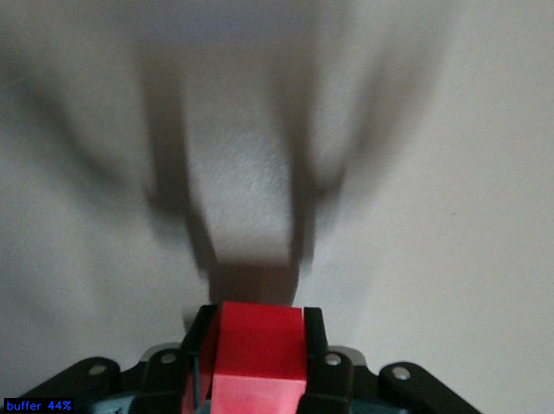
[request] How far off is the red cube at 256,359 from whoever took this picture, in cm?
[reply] 13.9 cm.
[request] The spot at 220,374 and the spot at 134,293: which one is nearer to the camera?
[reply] The spot at 220,374.
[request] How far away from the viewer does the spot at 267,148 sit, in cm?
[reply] 12.9 cm.
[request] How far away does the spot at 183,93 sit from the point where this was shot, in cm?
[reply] 11.6 cm.
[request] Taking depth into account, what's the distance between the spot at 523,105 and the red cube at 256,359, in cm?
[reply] 12.3 cm.
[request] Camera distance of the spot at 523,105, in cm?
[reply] 11.9 cm.
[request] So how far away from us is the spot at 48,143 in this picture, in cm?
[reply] 12.5 cm.
